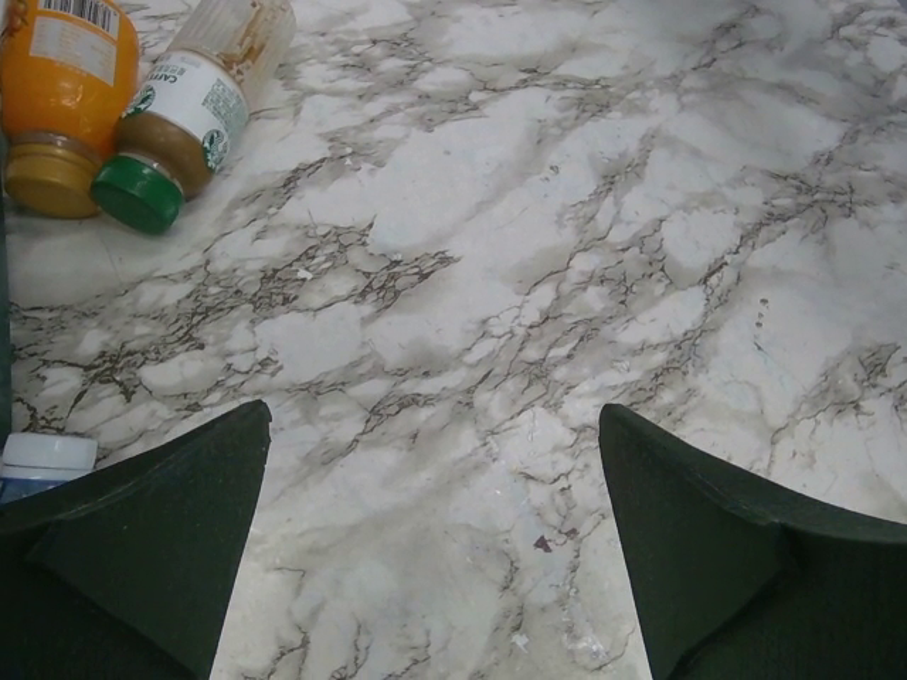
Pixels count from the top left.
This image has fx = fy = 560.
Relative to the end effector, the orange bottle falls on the left.
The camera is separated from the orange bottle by 280 mm.
